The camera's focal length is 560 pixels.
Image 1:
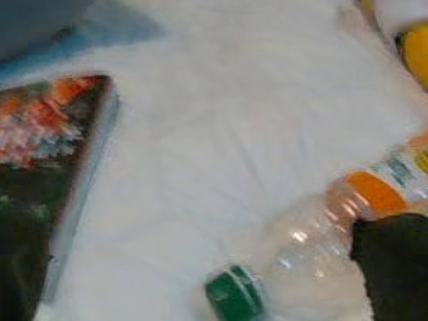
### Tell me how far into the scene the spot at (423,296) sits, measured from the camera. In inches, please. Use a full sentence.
Measured from the camera, the spot at (423,296) is 3.3 inches away.

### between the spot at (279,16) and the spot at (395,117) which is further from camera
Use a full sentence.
In terms of distance to the camera, between the spot at (279,16) and the spot at (395,117) the larger belongs to the spot at (279,16).

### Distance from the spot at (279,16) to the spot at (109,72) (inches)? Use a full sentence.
The actual distance between the spot at (109,72) and the spot at (279,16) is close to 6.4 inches.

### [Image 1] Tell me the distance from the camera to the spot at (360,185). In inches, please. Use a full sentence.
The range from the camera to the spot at (360,185) is 11.4 inches.

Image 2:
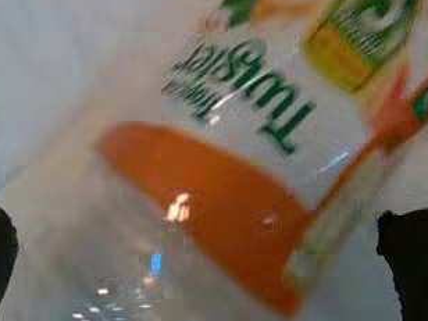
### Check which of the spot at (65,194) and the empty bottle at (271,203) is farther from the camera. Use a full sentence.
Between the spot at (65,194) and the empty bottle at (271,203), the more distant from the lens is the spot at (65,194).

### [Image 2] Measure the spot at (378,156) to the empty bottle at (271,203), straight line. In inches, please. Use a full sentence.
The estimated distance from the empty bottle at (271,203) to the spot at (378,156) is 0.8 inches.

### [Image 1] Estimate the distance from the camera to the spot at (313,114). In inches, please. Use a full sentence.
The camera is separated from the spot at (313,114) by 15.9 inches.

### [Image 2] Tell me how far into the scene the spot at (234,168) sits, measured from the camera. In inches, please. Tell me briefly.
The spot at (234,168) is at a depth of 3.9 inches.

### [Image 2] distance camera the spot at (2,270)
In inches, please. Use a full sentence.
In camera coordinates, the spot at (2,270) has a depth of 3.6 inches.

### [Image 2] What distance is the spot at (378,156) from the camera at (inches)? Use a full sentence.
Seen from the camera, the spot at (378,156) lies at a depth of 4.1 inches.

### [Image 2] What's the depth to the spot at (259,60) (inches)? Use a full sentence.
From the look of it, the spot at (259,60) is 4.1 inches from the camera.

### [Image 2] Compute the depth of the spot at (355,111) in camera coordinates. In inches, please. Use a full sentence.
Seen from the camera, the spot at (355,111) lies at a depth of 4.0 inches.

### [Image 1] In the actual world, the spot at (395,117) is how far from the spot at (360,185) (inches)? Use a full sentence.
Measured in 3D, the distance from the spot at (395,117) to the spot at (360,185) is 4.7 inches.

